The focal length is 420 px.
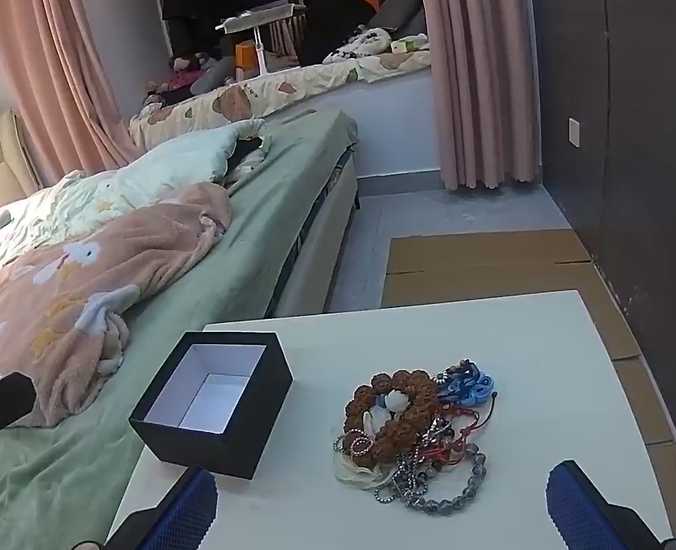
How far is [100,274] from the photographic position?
60.1 cm

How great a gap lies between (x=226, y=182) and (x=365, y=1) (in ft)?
5.569

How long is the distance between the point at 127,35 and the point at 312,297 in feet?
7.182

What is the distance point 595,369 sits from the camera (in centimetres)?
31.6

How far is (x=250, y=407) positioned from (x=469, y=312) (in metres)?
0.245

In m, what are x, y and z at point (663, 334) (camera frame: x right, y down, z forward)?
(0.730, 0.103, 0.730)

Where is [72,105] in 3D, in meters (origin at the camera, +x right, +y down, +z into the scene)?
(-1.431, -0.966, 1.794)

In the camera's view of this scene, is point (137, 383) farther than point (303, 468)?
Yes

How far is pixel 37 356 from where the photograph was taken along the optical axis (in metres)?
0.439

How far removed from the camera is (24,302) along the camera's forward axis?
59.4 cm

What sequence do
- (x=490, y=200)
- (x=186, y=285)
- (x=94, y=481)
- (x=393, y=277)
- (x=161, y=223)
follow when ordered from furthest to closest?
(x=490, y=200) > (x=393, y=277) > (x=161, y=223) > (x=186, y=285) > (x=94, y=481)

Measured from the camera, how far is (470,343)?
1.269 feet

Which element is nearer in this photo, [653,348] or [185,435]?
[185,435]

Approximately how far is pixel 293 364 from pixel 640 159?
0.935 meters

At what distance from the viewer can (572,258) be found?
1236 millimetres

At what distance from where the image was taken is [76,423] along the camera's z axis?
0.418 m

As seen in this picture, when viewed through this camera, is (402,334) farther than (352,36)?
No

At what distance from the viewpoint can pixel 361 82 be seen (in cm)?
171.1

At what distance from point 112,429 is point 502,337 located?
1.409ft

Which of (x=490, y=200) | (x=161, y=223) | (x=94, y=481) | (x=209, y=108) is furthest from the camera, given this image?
(x=209, y=108)

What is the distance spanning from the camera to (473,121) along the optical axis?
157.2 centimetres

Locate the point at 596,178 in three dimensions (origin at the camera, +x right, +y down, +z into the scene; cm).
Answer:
(78.1, -33.1, 109.8)

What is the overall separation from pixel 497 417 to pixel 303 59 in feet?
6.499
